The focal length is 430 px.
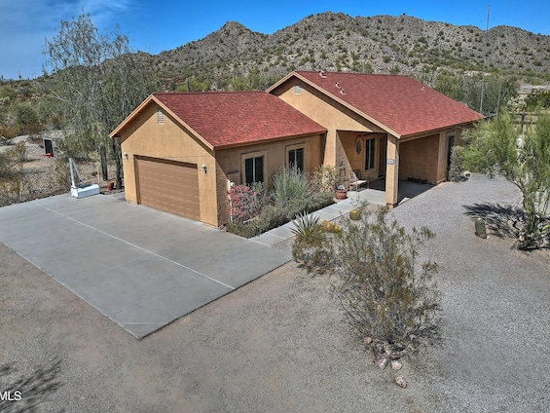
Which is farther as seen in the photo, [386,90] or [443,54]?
[443,54]

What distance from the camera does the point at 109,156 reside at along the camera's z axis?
70.9ft

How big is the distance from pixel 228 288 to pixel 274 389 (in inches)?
143

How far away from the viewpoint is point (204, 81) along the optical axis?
48190 mm

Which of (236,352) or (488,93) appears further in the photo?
(488,93)

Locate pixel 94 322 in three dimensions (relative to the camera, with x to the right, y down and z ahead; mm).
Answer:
(-3624, 2341, 8648)

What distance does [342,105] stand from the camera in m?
17.1

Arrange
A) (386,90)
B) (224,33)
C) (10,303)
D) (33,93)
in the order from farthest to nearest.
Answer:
(224,33), (33,93), (386,90), (10,303)

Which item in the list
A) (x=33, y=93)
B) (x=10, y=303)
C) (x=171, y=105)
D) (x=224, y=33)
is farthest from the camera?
(x=224, y=33)

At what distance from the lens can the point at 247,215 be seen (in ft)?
48.0

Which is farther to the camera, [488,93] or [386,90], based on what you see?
[488,93]

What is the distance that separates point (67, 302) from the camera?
31.3 ft

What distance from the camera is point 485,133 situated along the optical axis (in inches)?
489

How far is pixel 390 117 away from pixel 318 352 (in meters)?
11.7

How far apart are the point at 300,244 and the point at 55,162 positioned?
18.3 m

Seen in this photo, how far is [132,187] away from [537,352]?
14.9 meters

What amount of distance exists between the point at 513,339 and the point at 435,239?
17.7 ft

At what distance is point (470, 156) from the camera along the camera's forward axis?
1251 centimetres

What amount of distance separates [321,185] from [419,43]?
50.8 metres

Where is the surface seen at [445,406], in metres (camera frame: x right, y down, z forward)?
(2.40, 2.82, 6.19)

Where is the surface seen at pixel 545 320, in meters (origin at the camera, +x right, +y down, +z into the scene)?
(5.17, 2.19, 8.46)

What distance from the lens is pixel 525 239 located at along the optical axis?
479 inches

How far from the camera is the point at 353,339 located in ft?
25.8
